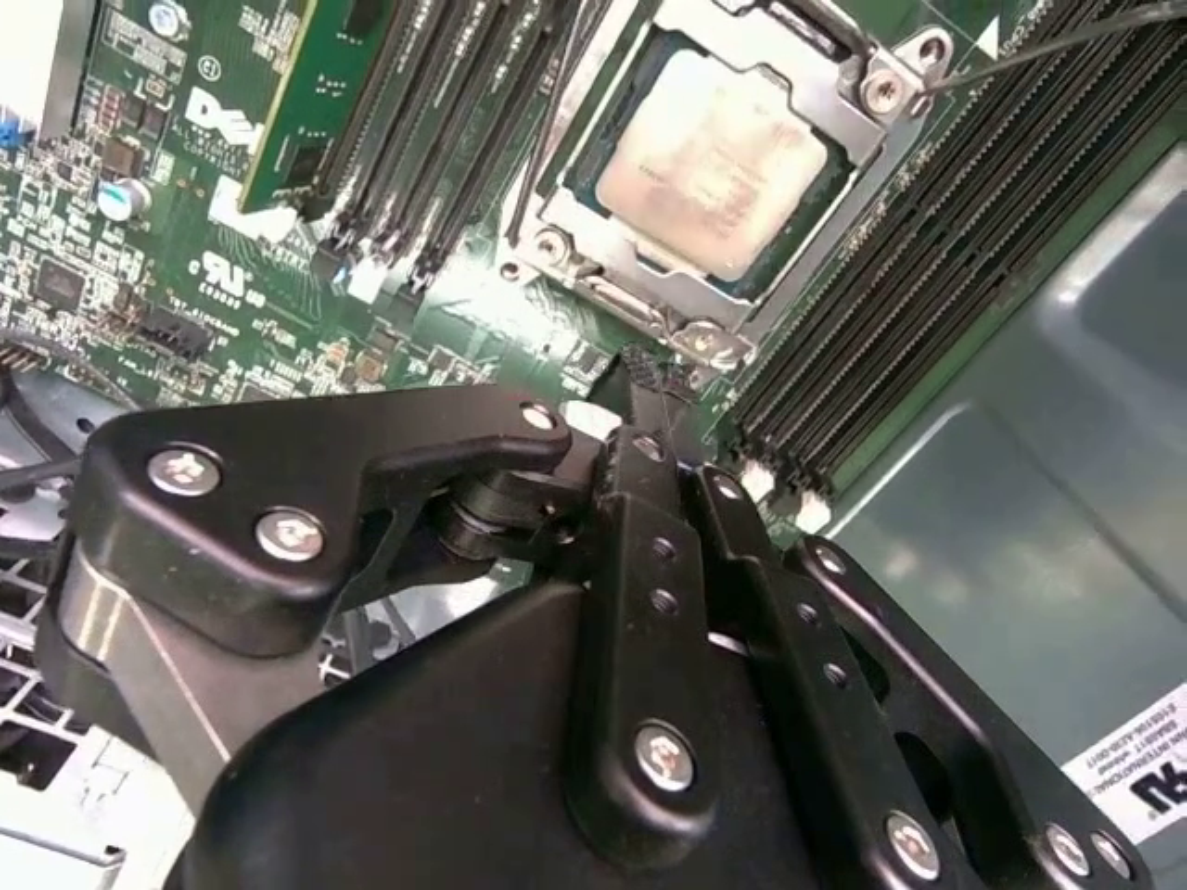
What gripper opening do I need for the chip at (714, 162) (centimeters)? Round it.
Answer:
around 4 cm
